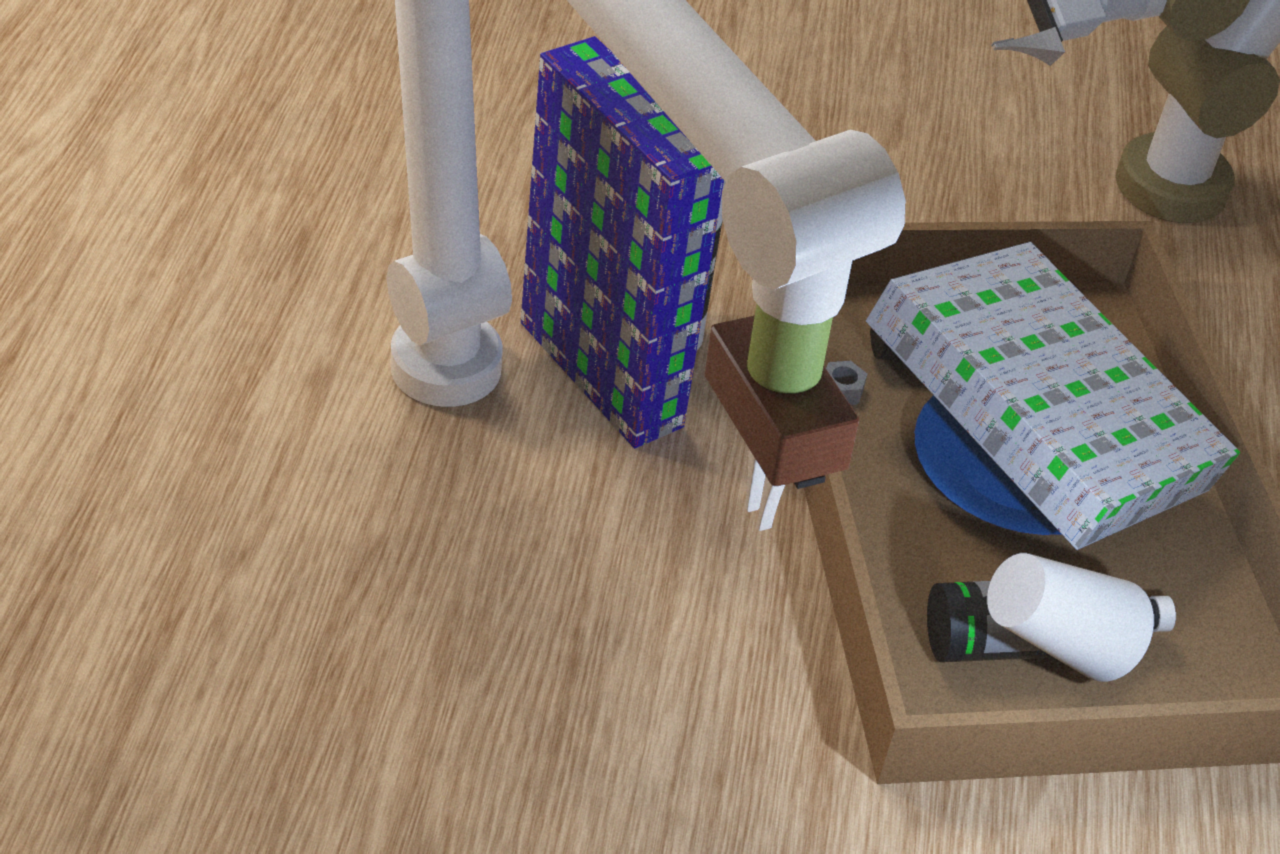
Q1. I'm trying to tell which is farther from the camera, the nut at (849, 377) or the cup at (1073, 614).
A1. That's the nut.

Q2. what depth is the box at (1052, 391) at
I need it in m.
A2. It's about 1.71 meters away.

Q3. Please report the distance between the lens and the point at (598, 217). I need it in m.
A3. About 1.69 meters from the camera.

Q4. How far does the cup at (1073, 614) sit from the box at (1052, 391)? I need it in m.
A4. ~0.26 meters

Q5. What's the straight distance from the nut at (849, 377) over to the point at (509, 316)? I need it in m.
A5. ~0.33 meters

